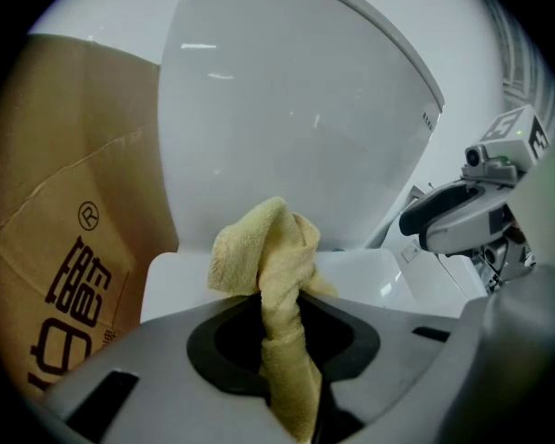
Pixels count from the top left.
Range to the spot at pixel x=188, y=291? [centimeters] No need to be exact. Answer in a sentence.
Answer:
It's roughly 10 cm from the lens.
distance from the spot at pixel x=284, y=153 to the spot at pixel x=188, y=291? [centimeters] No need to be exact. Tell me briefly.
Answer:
Approximately 15 cm.
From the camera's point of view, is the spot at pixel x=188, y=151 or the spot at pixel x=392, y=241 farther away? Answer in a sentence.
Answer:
That would be the spot at pixel x=392, y=241.
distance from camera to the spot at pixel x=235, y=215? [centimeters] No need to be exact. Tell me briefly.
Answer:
Around 15 cm.
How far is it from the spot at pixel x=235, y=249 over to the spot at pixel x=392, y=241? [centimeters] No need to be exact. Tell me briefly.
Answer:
Estimated: 79 cm.
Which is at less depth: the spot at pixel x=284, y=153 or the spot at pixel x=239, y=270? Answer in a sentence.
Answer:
The spot at pixel x=239, y=270 is closer.
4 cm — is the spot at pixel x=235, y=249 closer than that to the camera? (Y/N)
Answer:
N.
